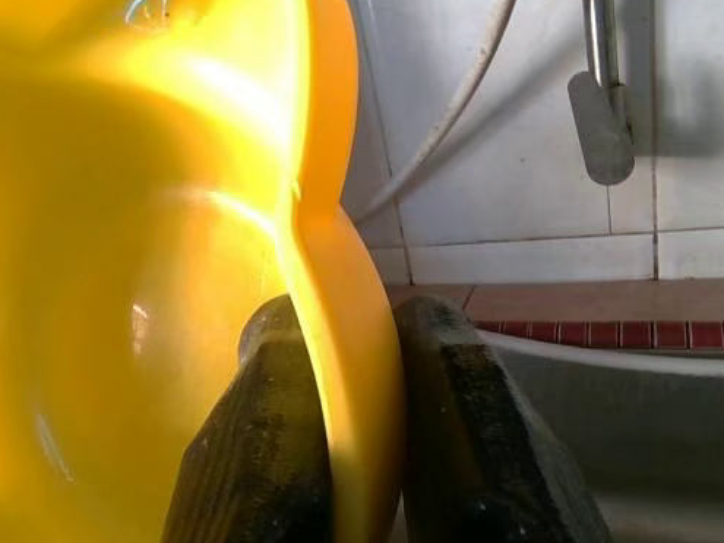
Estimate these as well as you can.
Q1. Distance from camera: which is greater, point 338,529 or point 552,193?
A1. Point 552,193.

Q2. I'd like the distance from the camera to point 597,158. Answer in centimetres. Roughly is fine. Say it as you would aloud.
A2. Thirty-eight centimetres.

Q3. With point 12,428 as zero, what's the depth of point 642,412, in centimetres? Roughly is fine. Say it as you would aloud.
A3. Twenty-six centimetres.

